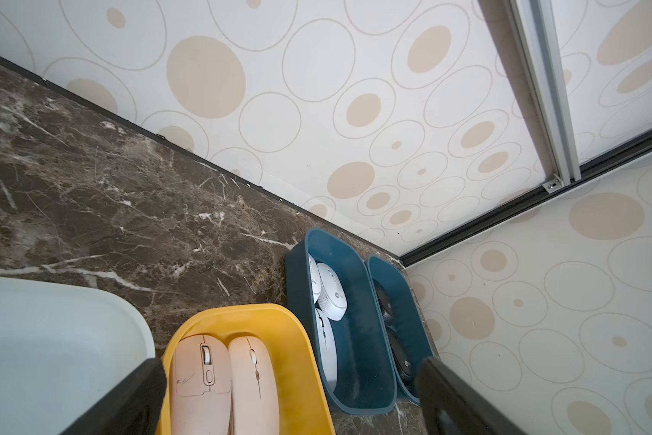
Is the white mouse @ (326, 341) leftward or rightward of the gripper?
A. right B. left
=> A. right
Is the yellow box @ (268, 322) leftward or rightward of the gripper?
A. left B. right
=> A. left
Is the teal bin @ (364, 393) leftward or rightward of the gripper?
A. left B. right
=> B. right
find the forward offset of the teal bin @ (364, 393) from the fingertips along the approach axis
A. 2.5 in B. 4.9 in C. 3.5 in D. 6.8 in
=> D. 6.8 in
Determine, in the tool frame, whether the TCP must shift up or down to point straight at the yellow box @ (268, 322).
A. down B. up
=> A. down
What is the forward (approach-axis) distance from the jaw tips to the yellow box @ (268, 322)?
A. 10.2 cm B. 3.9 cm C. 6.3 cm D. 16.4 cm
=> D. 16.4 cm
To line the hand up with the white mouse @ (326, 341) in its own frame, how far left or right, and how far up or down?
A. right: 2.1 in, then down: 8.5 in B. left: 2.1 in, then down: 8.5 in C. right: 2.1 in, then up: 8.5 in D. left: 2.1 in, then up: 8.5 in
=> A. right: 2.1 in, then down: 8.5 in
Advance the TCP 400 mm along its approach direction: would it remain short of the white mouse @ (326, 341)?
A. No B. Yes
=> A. No
